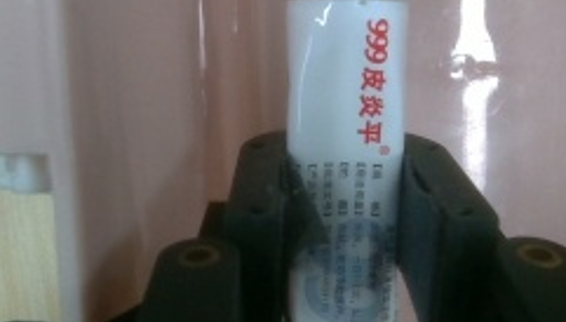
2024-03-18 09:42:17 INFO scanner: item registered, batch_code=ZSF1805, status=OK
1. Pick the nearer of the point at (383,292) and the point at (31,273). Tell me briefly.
The point at (383,292) sits closer.
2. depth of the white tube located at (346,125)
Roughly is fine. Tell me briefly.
Looks like 8 cm.
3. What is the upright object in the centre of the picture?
It is a white ointment tube with printed text.
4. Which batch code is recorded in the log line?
ZSF1805
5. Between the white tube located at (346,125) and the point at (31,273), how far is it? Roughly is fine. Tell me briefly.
~17 cm
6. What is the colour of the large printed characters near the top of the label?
Red
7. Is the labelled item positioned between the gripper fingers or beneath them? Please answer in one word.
Between
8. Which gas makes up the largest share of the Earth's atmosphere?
Nitrogen
